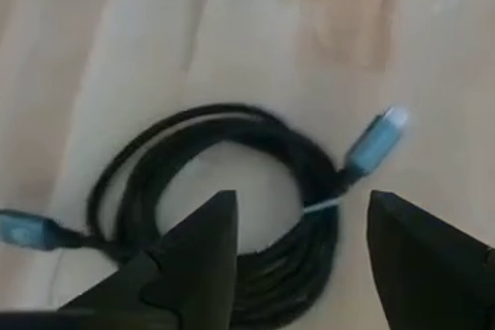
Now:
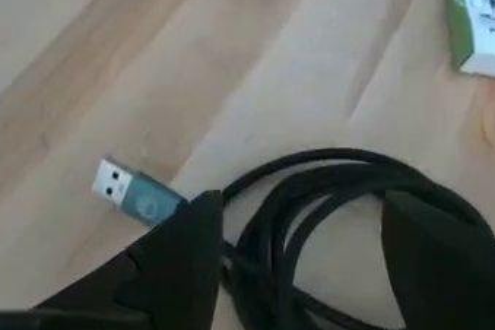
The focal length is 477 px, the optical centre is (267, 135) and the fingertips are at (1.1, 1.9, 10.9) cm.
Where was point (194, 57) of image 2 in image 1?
[35, 69]
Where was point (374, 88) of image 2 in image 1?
[205, 35]
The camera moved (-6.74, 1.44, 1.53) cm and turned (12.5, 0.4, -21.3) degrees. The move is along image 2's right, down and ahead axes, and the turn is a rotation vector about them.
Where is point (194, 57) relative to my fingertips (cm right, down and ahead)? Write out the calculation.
In image 1: (35, 69)
Lens distortion: small
Corrected for the turn = (35, 69) rotated by (-12.5, -0.4, 21.3) degrees = (57, 92)
Shift in x = 57 - 194 = -137 px
Pixels from centre = 57 - 267 = -210 px
Depth = (focal length * move right - pixels from centre * move ahead) / shift = (477 * (-6.74) - (-210) * 1.53) / (-137) = (-3214.98 - (-321.3)) / (-137) = -2893.68 / (-137) = 21.1 cm
Right of the camera = (x - centre x) * depth / focal length = (194 - 267) * 21.1 / 477 = -3.2 cm
Down from the camera = (y - centre y) * depth / focal length = (57 - 135) * 21.1 / 477 = -3.5 cm
From the fingertips = (right, down, depth) - fingertips = (-3.2, -3.5, 21.1) - (1.1, 1.9, 10.9) = (-4.3, -5.4, 10.2) cm
Between the fingers? no
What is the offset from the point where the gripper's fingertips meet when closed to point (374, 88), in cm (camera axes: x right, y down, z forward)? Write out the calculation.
In image 1: (205, 35)
Lens distortion: small
Corrected for the turn = (205, 35) rotated by (-12.5, -0.4, 21.3) degrees = (224, 122)
Shift in x = 224 - 374 = -150 px
Pixels from centre = 224 - 267 = -43 px
Depth = (focal length * move right - pixels from centre * move ahead) / shift = (477 * (-6.74) - (-43) * 1.53) / (-150) = (-3214.98 - (-65.79)) / (-150) = -3149.19 / (-150) = 21.0 cm
Right of the camera = (x - centre x) * depth / focal length = (374 - 267) * 21.0 / 477 = 4.7 cm
Down from the camera = (y - centre y) * depth / focal length = (88 - 135) * 21.0 / 477 = -2.1 cm
From the fingertips = (right, down, depth) - fingertips = (4.7, -2.1, 21.0) - (1.1, 1.9, 10.9) = (3.6, -4.0, 10.1) cm
Between the fingers? no
